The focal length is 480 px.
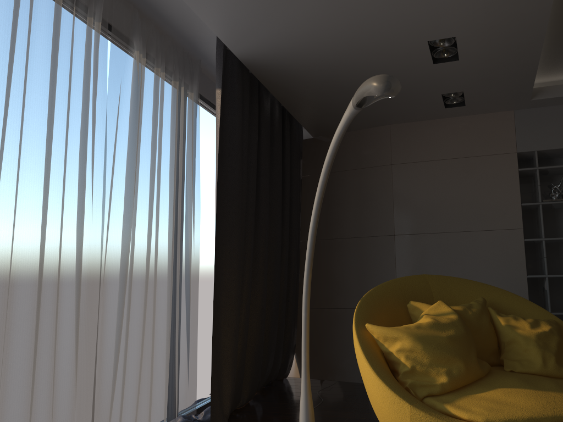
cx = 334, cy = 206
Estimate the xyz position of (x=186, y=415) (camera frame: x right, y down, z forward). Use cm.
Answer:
(-104, 146, 338)

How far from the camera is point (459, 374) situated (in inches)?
94.2

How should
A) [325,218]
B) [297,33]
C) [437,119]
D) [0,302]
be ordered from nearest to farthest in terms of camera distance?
1. [0,302]
2. [297,33]
3. [437,119]
4. [325,218]

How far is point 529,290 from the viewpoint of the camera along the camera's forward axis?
14.9ft

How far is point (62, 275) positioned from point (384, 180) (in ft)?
10.1

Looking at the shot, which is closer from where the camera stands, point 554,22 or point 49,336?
point 49,336

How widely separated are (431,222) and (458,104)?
111 centimetres

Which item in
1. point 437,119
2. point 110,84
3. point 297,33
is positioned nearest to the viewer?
point 110,84

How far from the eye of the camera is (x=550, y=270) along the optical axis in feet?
14.8

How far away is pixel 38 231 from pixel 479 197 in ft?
11.5

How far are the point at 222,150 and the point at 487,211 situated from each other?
244cm

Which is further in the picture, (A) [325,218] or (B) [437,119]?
(A) [325,218]

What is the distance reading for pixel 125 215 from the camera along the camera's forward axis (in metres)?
2.78

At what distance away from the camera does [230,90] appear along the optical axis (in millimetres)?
3558

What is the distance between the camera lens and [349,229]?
487 centimetres

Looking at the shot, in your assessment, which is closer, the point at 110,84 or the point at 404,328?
the point at 404,328

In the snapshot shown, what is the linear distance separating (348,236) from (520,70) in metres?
2.21

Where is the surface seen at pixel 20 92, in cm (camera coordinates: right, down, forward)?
(-140, -51, 215)

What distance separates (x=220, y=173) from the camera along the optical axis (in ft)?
11.1

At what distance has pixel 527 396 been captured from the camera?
7.49 ft

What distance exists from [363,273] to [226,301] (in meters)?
1.79

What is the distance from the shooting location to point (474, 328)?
280 cm

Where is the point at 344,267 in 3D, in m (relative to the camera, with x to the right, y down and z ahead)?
(0.10, 0.61, 4.85)
